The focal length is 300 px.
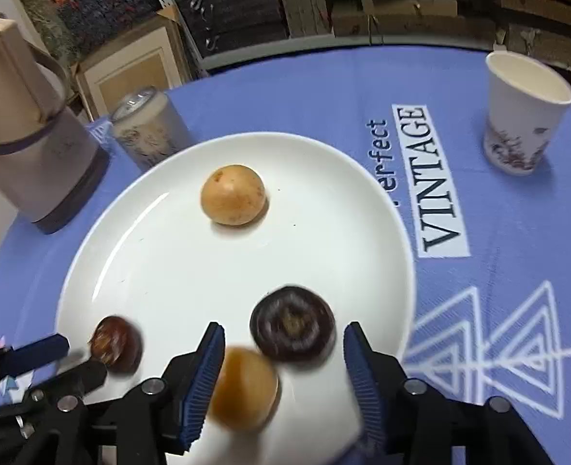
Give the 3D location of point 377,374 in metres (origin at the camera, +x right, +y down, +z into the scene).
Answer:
(0.029, 0.043, 0.081)

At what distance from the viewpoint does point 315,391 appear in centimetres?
13.8

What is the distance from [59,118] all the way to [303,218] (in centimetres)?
32.1

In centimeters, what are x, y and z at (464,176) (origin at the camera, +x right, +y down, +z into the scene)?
(14.1, -4.7, 20.1)

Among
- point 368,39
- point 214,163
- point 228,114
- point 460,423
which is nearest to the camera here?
point 460,423

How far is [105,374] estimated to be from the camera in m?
0.136

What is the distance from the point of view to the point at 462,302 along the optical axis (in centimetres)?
15.2

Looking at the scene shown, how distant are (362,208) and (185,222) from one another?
142mm

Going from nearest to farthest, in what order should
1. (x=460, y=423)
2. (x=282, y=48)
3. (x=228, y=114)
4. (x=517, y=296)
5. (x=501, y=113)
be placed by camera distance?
(x=460, y=423) < (x=517, y=296) < (x=501, y=113) < (x=228, y=114) < (x=282, y=48)

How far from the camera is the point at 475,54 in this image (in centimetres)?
30.0

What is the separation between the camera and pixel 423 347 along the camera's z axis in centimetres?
14.5

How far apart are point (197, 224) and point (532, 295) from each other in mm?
251

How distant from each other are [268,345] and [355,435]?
0.206 ft

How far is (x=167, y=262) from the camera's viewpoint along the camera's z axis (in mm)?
219

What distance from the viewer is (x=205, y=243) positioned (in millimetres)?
218

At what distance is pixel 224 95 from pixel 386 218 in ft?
0.972

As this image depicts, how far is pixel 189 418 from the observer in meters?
0.067

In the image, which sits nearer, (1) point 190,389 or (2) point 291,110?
(1) point 190,389

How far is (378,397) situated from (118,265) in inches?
9.15

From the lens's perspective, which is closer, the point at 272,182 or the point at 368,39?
the point at 272,182

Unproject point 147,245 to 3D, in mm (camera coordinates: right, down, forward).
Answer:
(-118, 10, 234)

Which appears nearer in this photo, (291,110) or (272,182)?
(272,182)

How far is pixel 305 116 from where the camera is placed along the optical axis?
0.937 ft
